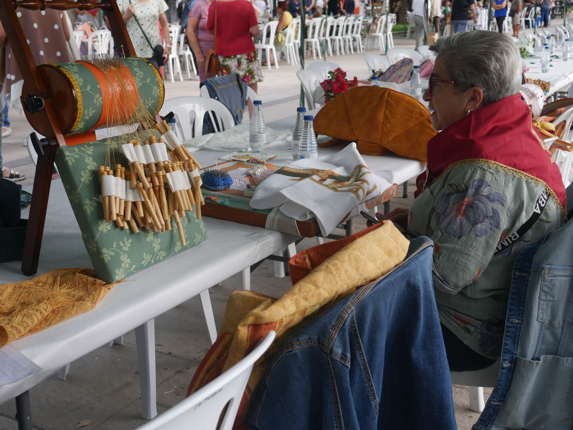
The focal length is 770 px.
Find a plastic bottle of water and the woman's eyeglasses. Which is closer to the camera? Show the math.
Plastic bottle of water: at (297, 132), depth ~ 254.4 cm
Woman's eyeglasses: at (436, 80), depth ~ 199.8 cm
Depths: 199.8 < 254.4
Closer: woman's eyeglasses
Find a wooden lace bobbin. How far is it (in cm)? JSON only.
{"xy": [103, 197], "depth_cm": 164.3}
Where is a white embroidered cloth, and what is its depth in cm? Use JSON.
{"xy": [323, 187], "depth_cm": 208.3}
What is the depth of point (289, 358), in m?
1.370
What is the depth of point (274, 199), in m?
1.988
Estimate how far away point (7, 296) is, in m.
1.610
